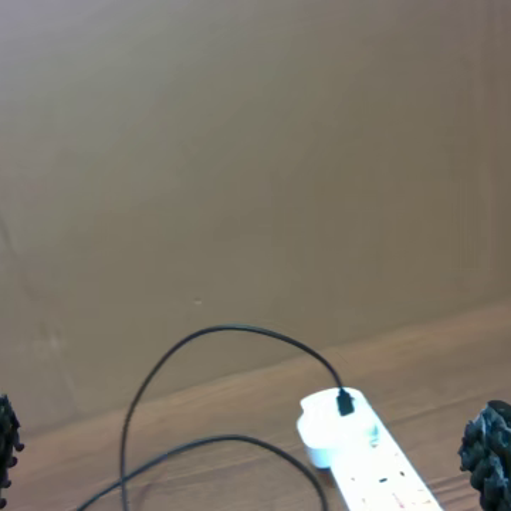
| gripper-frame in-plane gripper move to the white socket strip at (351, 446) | 8 cm right; 25 cm down |
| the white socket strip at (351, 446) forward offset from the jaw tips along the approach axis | 23 cm |
